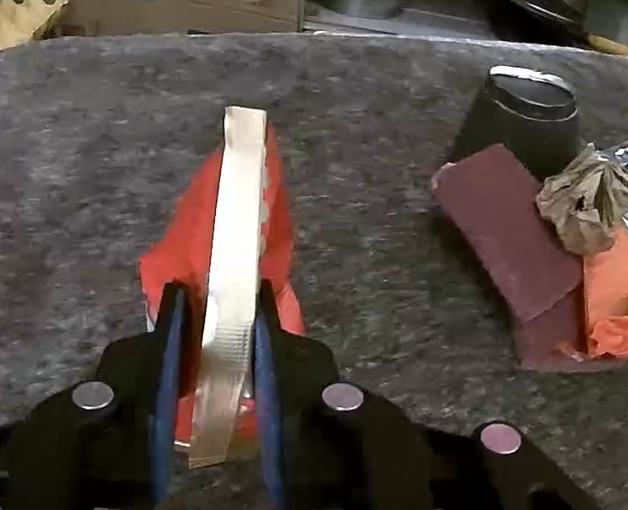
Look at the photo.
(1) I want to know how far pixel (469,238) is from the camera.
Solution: approx. 23.4cm
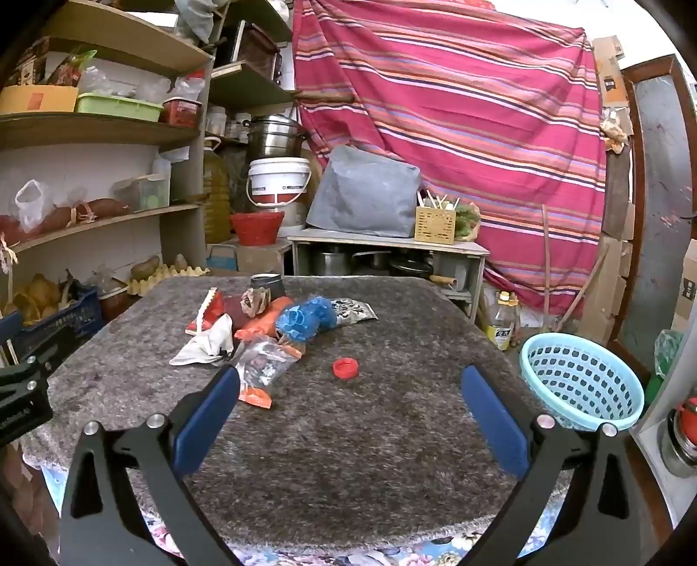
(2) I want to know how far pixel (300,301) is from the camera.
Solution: approx. 55.1cm
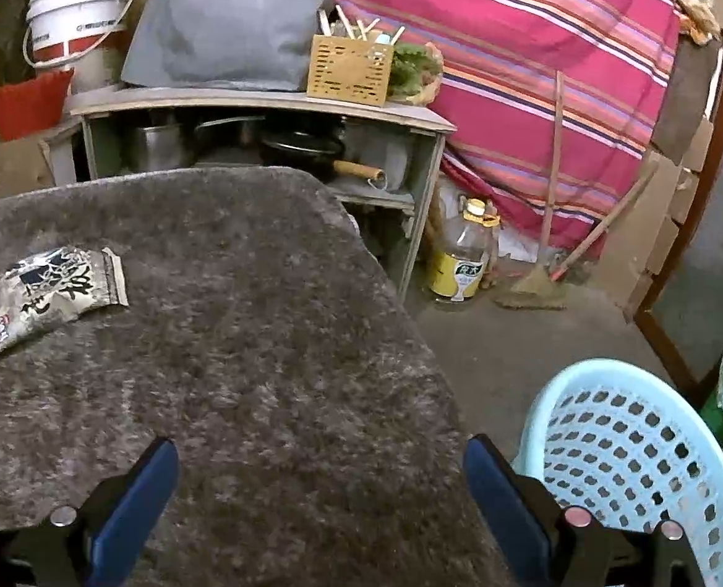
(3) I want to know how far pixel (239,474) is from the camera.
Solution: approx. 14.7cm
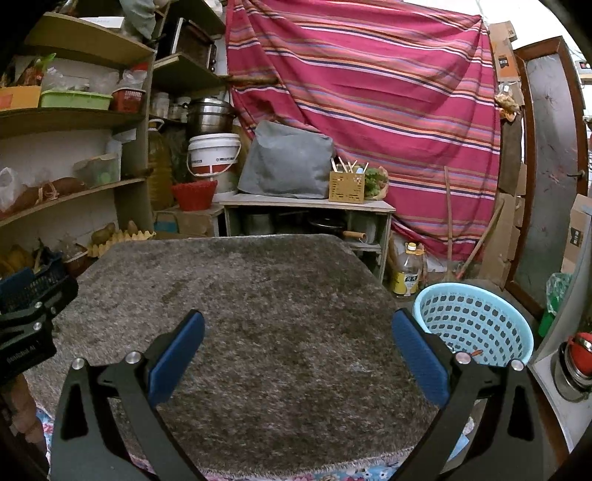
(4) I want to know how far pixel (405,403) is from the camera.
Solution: approx. 17.4cm
